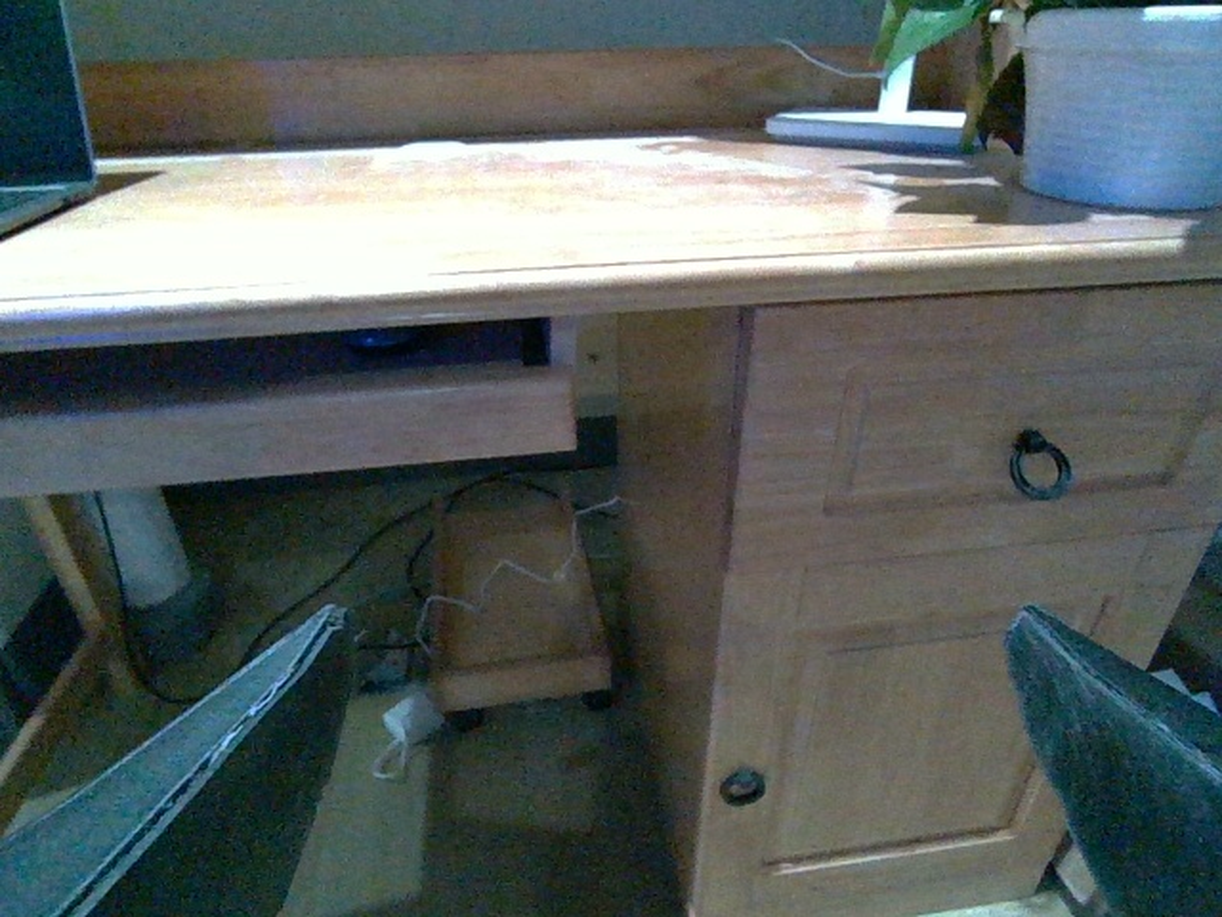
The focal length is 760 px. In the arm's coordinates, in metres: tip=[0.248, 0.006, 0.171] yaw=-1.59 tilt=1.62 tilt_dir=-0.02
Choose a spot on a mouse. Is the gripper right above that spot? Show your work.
Mouse: at (384, 342)
Spot straight below the gripper: (669, 865)
Gap right in the image ~ -0.136 m
Gap up in the image ~ 0.328 m
Image right, in the arm's axes = (cos(yaw), sin(yaw)) = (cos(-1.59), sin(-1.59)) = (-0.019, -1.000)
Image up, in the arm's axes = (-sin(yaw), cos(yaw)) = (1.000, -0.019)
Move = gap right * image right + gap up * image up = -0.136 * (-0.019, -1.000) + 0.328 * (1.000, -0.019) = (0.331, 0.130) m
New position = tip + move = (0.248, 0.006) + (0.331, 0.130) = (0.579, 0.136) m
Length of the move = sqrt(0.331**2 + 0.130**2) = 0.356 m
Lined up (within 0.02 m)? 0.356 >= 0.02, so no
